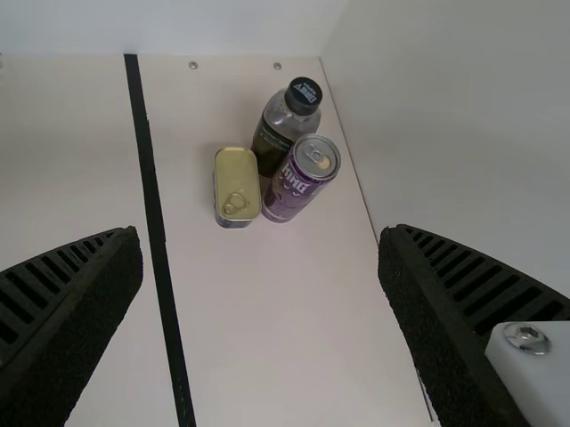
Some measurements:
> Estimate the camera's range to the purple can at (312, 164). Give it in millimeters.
369
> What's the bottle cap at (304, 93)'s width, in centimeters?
3.7
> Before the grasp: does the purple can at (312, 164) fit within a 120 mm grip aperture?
Yes.
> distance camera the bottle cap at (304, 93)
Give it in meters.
0.377
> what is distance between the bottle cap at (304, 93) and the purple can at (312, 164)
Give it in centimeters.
7.8
